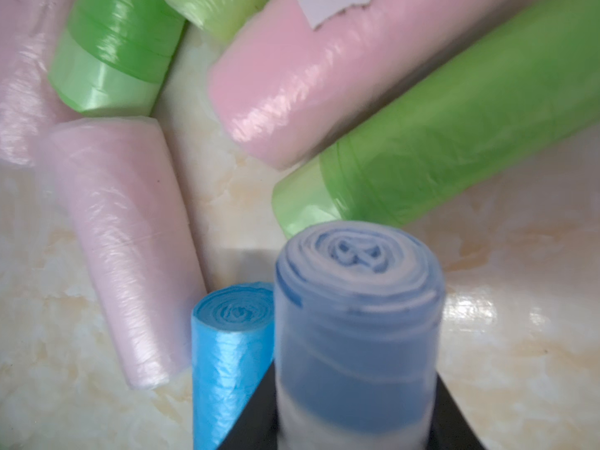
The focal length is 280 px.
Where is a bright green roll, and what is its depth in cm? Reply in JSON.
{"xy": [579, 57], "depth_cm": 8.2}
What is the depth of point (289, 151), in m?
0.12
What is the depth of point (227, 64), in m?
0.11
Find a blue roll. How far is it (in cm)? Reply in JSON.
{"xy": [234, 314], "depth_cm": 14.4}
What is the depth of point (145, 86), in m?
0.15
